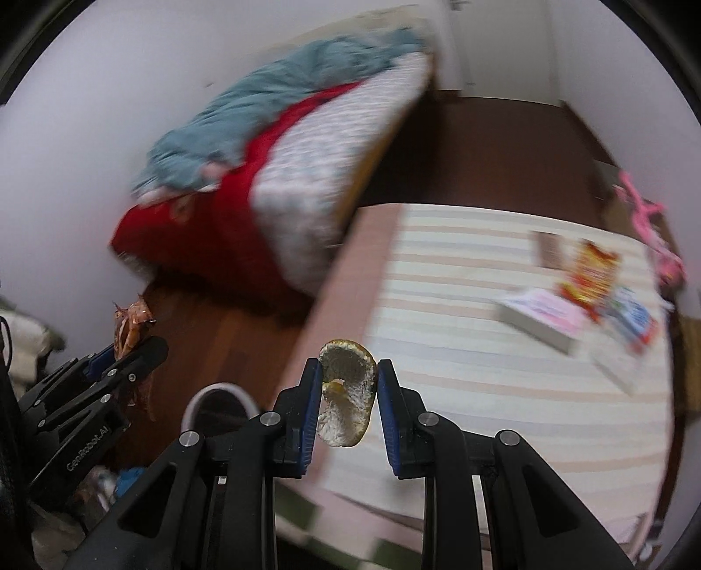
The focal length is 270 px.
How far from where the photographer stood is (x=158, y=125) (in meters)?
1.24

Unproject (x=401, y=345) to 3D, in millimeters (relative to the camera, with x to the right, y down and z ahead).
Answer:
(68, 61, 340)

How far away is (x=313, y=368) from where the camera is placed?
4.40 inches

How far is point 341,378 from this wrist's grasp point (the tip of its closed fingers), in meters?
0.006

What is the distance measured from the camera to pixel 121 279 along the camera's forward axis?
50.64 inches

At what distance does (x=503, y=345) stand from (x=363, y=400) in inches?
9.84

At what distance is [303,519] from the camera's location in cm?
24.9

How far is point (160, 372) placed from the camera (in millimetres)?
1080

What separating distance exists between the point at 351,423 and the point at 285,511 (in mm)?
267

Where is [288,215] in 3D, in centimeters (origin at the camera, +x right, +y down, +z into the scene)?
(-13.3, -18.1, 57.3)

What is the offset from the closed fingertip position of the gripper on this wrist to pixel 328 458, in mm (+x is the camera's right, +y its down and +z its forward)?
(-25, 157, 157)

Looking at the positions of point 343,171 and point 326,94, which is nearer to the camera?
point 343,171

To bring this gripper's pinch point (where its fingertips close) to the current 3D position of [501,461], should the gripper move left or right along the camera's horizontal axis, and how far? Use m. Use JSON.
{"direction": "right", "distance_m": 0.041}

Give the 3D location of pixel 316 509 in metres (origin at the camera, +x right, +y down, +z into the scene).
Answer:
(-0.039, 0.257, 0.253)

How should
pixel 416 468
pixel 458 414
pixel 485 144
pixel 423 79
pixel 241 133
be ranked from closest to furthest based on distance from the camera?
pixel 416 468
pixel 458 414
pixel 241 133
pixel 423 79
pixel 485 144

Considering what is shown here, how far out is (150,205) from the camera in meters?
0.93

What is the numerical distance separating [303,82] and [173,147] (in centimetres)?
80.7

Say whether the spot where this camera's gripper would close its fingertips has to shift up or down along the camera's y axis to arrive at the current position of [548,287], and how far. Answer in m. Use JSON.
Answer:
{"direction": "up", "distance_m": 0.051}

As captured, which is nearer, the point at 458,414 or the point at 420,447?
the point at 420,447

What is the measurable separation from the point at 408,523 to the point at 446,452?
0.26 meters

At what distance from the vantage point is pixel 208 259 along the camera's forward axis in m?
0.84

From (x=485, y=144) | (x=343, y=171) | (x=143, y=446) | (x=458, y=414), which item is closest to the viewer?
(x=458, y=414)

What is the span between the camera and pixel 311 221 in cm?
55.4

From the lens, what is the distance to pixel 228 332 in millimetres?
1062

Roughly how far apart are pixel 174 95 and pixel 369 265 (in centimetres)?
210.2

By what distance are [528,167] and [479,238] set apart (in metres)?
1.13

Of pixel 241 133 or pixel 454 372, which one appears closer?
pixel 454 372
